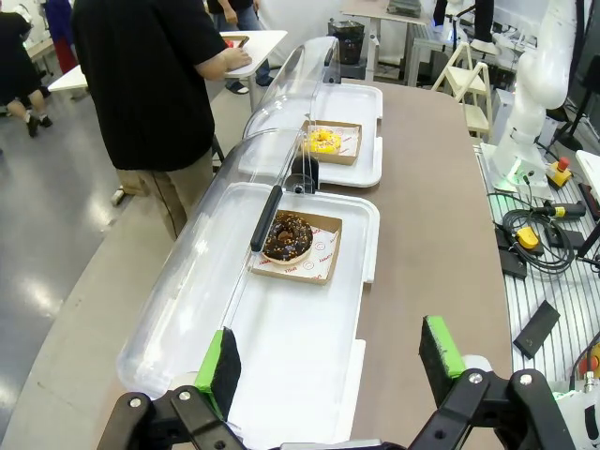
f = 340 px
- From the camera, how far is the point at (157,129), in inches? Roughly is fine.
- about 30 in
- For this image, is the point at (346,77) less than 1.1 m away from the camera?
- nope
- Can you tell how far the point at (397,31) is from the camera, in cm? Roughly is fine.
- about 284 cm
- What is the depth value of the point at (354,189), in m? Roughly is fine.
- about 0.68 m
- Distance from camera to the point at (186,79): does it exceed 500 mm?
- yep
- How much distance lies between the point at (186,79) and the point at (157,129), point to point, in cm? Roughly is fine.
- about 14 cm
